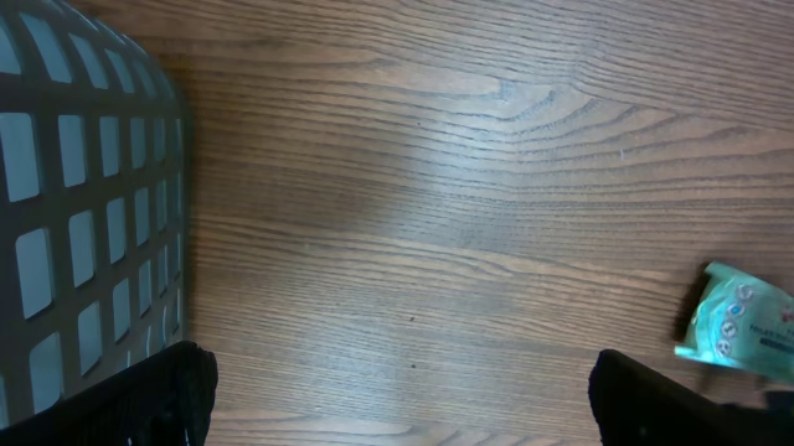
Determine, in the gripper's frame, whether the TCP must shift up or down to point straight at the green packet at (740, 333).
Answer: Go down.
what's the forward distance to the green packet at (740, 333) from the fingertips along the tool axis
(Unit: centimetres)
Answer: Approx. 16.5 cm.
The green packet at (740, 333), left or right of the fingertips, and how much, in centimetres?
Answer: Close to 25.9 cm to the right.
